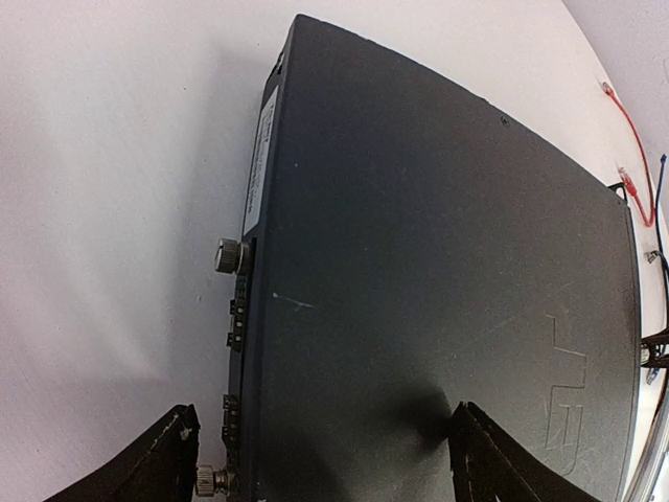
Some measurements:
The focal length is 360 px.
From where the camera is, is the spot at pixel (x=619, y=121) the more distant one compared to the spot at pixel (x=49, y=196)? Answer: yes
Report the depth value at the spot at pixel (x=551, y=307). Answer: Close to 0.130 meters.
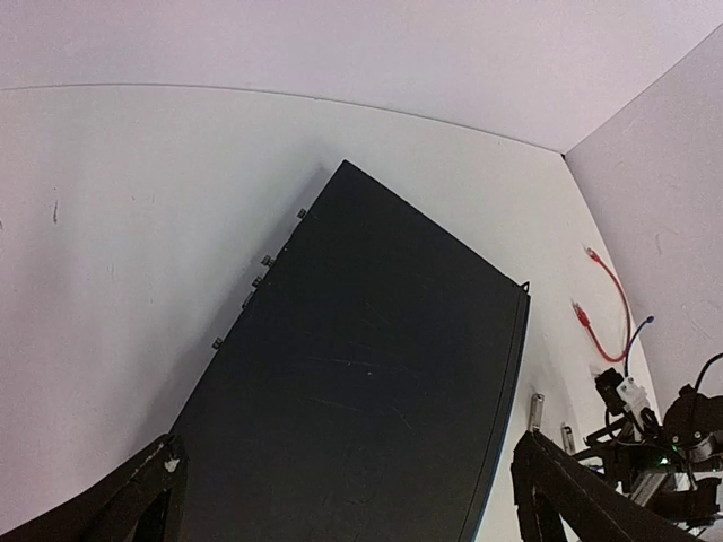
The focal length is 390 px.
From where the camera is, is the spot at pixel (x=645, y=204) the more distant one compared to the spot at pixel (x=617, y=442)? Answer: yes
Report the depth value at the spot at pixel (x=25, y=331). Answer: Close to 0.245 meters.
